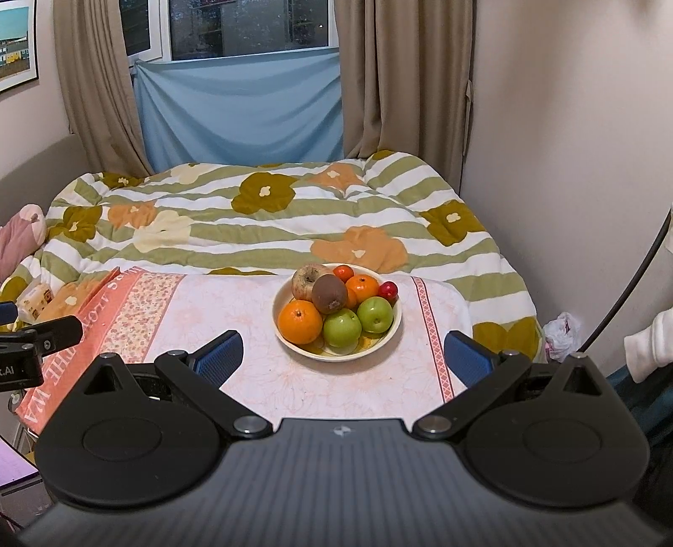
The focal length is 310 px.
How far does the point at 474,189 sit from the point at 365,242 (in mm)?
825

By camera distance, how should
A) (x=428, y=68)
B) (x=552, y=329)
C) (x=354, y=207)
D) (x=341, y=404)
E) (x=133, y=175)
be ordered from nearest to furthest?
1. (x=341, y=404)
2. (x=552, y=329)
3. (x=354, y=207)
4. (x=428, y=68)
5. (x=133, y=175)

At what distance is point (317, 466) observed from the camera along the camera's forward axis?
0.04 m

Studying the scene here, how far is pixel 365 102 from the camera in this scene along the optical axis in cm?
124.9

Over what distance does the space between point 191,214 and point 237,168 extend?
0.32m

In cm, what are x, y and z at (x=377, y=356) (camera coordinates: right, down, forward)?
(5.4, 14.1, 43.6)

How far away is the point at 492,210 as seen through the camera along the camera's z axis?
1.29 meters

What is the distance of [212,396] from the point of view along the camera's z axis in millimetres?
66

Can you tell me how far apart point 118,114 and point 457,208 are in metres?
1.70

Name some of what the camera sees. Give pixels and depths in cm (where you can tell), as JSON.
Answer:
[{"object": "red fruit", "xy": [388, 290], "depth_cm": 46.9}, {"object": "white sleeve", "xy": [648, 345]}, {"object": "wall", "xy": [568, 168], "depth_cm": 75.1}, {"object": "pink floral cloth", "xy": [261, 375], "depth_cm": 40.8}, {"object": "cream bowl", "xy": [391, 333], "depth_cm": 42.8}, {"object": "wrinkled apple", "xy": [307, 280]}]

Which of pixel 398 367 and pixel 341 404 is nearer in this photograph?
pixel 341 404

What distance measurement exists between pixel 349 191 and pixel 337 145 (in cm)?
56.5

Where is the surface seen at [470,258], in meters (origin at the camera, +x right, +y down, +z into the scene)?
(0.366, 0.002, 0.835)

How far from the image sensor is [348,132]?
1.44 meters

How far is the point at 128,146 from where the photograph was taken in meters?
1.34

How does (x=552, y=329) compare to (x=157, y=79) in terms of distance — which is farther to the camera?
(x=157, y=79)

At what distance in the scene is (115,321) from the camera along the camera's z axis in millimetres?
466

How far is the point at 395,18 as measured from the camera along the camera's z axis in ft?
3.41
